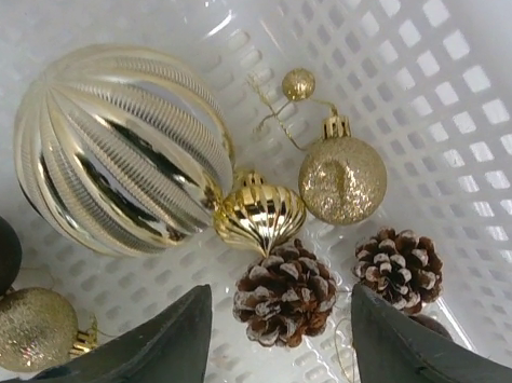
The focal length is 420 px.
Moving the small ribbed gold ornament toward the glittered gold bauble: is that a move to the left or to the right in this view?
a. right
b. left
a.
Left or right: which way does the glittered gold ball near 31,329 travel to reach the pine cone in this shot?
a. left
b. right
b.
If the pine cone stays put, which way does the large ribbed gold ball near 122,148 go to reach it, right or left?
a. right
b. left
a.
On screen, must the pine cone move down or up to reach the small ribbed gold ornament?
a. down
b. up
b.
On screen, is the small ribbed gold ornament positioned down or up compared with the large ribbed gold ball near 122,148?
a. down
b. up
a.
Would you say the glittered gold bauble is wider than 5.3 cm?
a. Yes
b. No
b.
